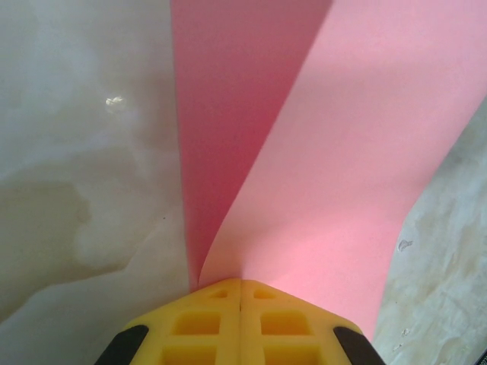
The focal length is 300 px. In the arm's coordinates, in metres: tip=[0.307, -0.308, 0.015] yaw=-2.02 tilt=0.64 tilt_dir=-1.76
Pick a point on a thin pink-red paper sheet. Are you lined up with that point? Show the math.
Thin pink-red paper sheet: pixel (323, 110)
Spot straight below the gripper: (240, 293)
Gap right in the picture ≈ 0.030 m
Gap up in the picture ≈ 0.055 m
Picture right, in the arm's axes = (cos(yaw), sin(yaw)) = (cos(-2.02), sin(-2.02)) = (-0.434, -0.901)
Picture up, in the arm's axes = (-sin(yaw), cos(yaw)) = (0.901, -0.434)
Move = gap right × picture right + gap up × picture up = 0.030 × (-0.434, -0.901) + 0.055 × (0.901, -0.434) = (0.037, -0.051) m
Goal = tip + move = (0.307, -0.308) + (0.037, -0.051) = (0.344, -0.359) m
Length of the move = √(0.037² + (-0.051)²) = 0.063 m
Lined up (within 0.02 m)? 0.063 ≥ 0.02, so no
